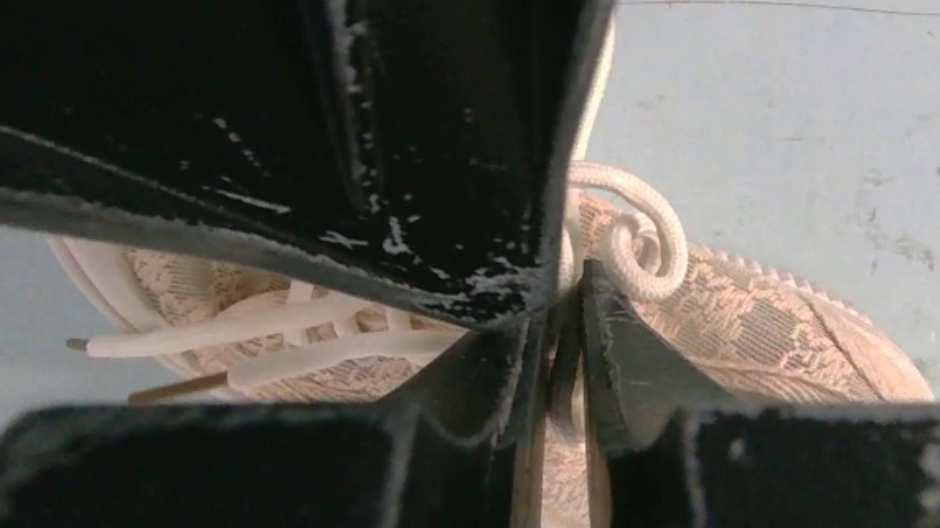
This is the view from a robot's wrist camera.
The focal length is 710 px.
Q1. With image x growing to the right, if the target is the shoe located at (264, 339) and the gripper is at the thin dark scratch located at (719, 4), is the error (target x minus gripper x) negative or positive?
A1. negative

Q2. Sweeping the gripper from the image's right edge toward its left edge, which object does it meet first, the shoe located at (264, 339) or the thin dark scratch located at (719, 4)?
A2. the thin dark scratch

